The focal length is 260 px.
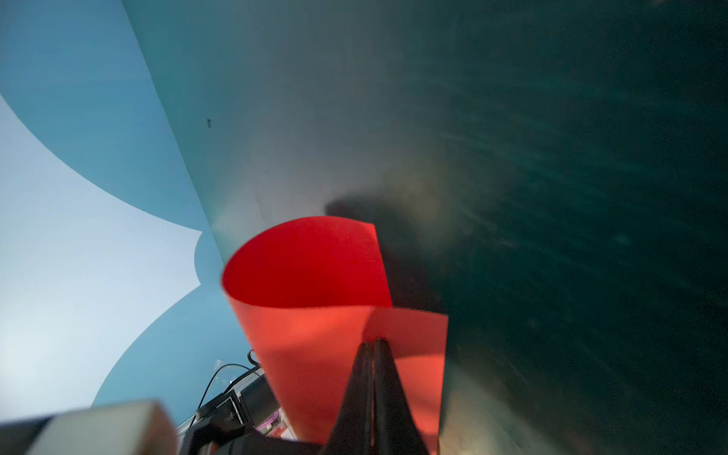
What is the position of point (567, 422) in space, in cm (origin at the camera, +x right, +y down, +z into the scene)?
(4.8, 4.8, 6.2)

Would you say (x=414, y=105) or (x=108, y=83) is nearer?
(x=414, y=105)

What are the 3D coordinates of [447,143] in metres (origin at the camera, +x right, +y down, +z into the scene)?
(0.019, -0.015, 0.061)

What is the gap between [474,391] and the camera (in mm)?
83

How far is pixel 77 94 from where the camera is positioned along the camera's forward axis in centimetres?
44.5

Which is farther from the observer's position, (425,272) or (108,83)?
(108,83)

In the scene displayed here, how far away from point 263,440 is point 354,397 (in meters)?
0.06

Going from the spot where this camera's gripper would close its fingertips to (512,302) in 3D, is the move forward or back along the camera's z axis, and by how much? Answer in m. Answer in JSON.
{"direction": "back", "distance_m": 0.033}

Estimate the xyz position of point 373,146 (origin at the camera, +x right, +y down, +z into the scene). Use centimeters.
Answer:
(0.2, -1.9, 8.1)

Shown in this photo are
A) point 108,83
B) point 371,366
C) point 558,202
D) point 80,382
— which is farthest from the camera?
point 80,382

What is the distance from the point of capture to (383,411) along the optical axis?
6.4cm

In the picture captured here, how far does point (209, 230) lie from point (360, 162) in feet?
2.17

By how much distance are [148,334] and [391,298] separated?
2.472 feet

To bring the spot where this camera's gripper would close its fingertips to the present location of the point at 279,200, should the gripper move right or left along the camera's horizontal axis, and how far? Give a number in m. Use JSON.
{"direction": "left", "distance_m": 0.056}

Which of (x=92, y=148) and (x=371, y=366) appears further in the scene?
(x=92, y=148)

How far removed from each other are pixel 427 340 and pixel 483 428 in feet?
0.11

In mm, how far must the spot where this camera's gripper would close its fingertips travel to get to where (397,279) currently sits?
29

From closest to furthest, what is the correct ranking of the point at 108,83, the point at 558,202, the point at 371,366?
the point at 558,202
the point at 371,366
the point at 108,83

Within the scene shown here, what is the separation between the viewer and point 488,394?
78 mm

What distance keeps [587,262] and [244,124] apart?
18.0 centimetres

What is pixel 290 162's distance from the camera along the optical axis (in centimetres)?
13.1

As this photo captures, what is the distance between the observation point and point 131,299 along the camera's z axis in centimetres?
55.7

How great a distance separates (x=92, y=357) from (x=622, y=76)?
2.799ft

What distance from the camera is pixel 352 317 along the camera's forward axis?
87 mm

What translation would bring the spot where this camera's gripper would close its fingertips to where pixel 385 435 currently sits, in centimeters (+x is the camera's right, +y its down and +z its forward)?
(0.5, -0.2, -3.6)

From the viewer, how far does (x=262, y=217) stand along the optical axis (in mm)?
207

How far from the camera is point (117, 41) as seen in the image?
17.94 inches
